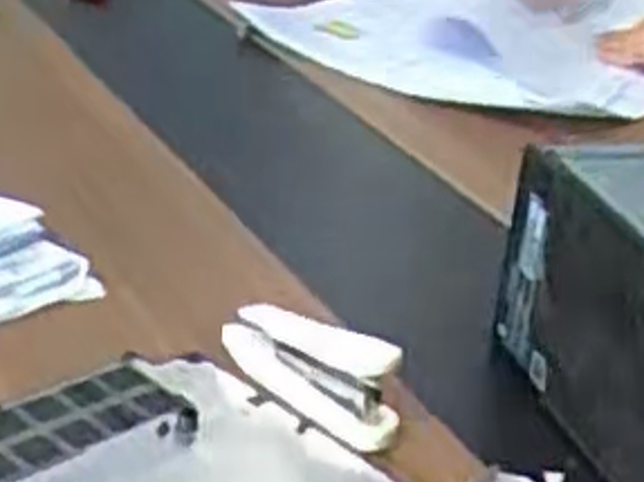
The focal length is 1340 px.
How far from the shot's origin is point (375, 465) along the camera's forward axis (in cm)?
54.6

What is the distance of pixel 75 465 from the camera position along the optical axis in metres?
0.509

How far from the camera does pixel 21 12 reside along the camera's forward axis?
0.985m

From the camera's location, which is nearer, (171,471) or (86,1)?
(171,471)

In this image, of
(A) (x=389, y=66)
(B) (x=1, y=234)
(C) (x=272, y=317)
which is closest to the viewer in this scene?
(C) (x=272, y=317)

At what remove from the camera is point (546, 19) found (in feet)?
3.570

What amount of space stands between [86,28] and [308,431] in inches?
28.20

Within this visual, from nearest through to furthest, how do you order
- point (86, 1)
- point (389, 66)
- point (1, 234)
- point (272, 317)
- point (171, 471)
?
point (171, 471), point (272, 317), point (1, 234), point (389, 66), point (86, 1)

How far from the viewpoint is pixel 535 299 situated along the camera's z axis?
59.9cm

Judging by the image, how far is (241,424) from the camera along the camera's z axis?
0.559m

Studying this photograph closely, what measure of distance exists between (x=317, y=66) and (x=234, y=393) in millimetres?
504

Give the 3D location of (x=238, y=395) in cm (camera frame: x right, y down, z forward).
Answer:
(-3.5, 6.6, 57.1)

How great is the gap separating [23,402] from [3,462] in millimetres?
44

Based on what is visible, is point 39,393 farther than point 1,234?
No

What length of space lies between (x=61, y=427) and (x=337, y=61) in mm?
582

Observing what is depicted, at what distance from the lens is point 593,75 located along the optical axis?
3.503ft

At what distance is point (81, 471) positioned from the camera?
507mm

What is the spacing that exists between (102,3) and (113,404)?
0.648 m

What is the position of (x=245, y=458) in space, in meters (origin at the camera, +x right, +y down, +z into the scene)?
(-0.031, 0.087, 0.536)

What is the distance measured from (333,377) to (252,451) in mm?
46

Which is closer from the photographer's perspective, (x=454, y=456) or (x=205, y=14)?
(x=454, y=456)

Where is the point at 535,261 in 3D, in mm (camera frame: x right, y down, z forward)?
(94, 9, 598)

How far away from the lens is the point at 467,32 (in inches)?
40.04
